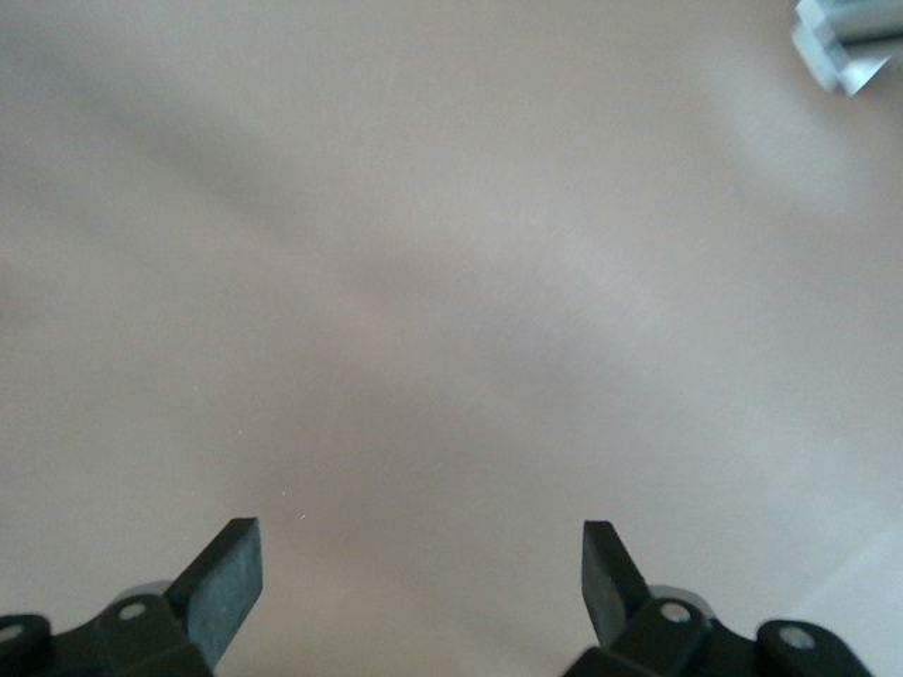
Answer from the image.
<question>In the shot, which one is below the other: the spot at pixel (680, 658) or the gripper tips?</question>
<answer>the spot at pixel (680, 658)</answer>
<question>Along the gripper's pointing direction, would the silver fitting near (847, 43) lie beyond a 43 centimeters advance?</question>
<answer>nope</answer>
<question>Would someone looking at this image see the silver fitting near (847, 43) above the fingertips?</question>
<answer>yep</answer>
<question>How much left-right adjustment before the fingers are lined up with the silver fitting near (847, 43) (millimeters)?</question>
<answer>259 millimeters right</answer>
